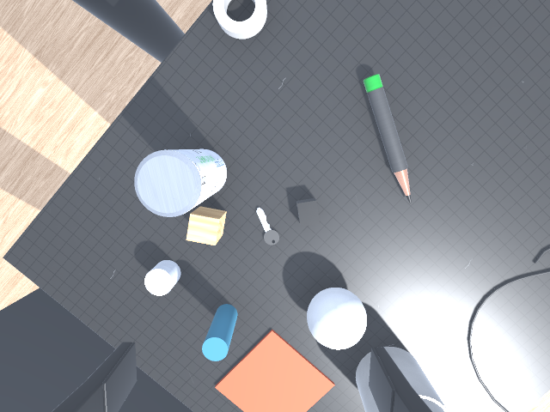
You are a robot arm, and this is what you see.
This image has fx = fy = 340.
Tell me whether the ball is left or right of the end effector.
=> Right, judging by the image.
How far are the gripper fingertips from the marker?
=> Around 0.30m, I'd say.
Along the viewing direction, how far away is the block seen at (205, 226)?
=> Around 0.36m.
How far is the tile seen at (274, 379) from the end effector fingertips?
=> My estimate: 0.34m.
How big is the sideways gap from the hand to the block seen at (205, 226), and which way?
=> Close to 0.06m left.
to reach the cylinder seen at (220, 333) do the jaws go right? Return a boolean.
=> False
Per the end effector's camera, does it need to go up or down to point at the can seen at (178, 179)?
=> Up, in the camera frame.
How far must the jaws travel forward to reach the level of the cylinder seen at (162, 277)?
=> 0.25m more.
